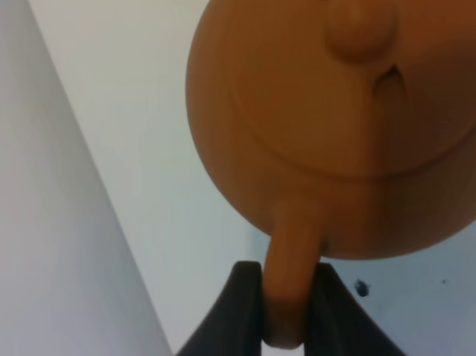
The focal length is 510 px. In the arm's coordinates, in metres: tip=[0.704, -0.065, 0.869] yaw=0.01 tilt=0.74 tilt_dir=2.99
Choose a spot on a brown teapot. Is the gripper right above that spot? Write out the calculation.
Brown teapot: pixel (354, 103)
Going straight down, the gripper lands at: (463, 174)
Error right in the image ≈ 0.015 m (measured in the arm's xy plane; from this camera angle, the point appears left of the landing spot)
Error up in the image ≈ 0.046 m
Image right, in the arm's axes = (cos(yaw), sin(yaw)) = (cos(0.01), sin(0.01)) = (1.000, 0.010)
Image up, in the arm's axes = (-sin(yaw), cos(yaw)) = (-0.010, 1.000)
Move = error right · image right + error up · image up = 0.015 · (1.000, 0.010) + 0.046 · (-0.010, 1.000) = (0.015, 0.046) m
New position = tip + move = (0.704, -0.065) + (0.015, 0.046) = (0.719, -0.019) m
Distance to move = √(0.015² + 0.046²) = 0.048 m
Lined up (within 0.02 m)? 0.048 ≥ 0.02, so no
